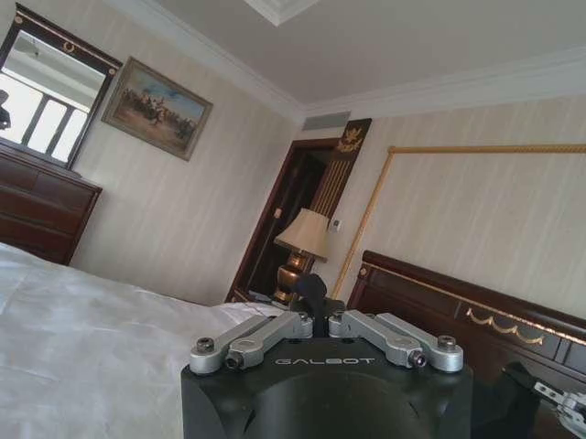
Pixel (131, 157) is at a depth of 3.2 m.
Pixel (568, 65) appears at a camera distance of 1.9 m.
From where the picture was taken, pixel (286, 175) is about 3.9 m away.
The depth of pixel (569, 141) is 1.8 m.
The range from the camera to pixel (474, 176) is 2.1 m.
